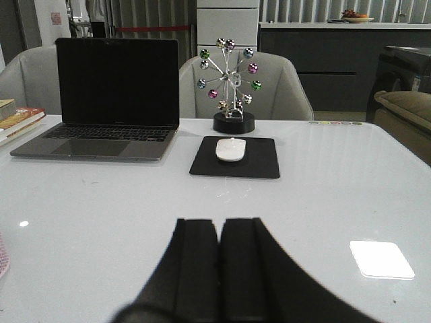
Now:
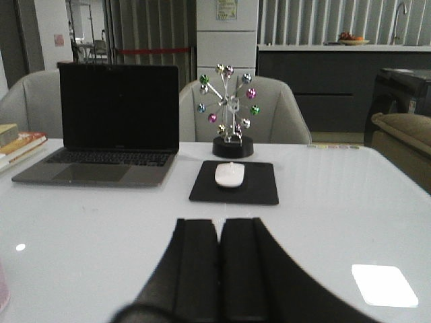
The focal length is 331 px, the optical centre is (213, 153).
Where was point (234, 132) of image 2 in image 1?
[235, 108]
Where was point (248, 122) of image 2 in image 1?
[249, 97]
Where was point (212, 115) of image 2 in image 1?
[213, 91]
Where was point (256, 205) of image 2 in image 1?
[257, 179]
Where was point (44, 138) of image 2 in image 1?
[42, 113]
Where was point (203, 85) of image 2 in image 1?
[204, 60]
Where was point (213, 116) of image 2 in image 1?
[214, 92]
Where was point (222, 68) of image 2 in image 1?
[223, 42]
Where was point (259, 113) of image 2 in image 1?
[261, 88]
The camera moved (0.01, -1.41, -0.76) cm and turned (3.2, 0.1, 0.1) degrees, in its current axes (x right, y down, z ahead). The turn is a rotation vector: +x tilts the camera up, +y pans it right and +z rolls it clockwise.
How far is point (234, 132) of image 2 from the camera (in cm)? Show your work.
Same point in image 1: (235, 108)
Lens distortion: small
Without the rotation = (235, 108) rotated by (-3.2, -0.1, -0.1) degrees = (234, 127)
Parallax in y = 127 - 132 = -5 px, too small to triangulate
Estimated depth ~ 82.7 cm
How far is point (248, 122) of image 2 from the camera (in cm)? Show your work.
Same point in image 1: (249, 97)
Lens distortion: small
Without the rotation = (249, 97) rotated by (-3.2, -0.1, -0.1) degrees = (248, 116)
Parallax in y = 116 - 122 = -6 px, too small to triangulate
Estimated depth ~ 79.5 cm
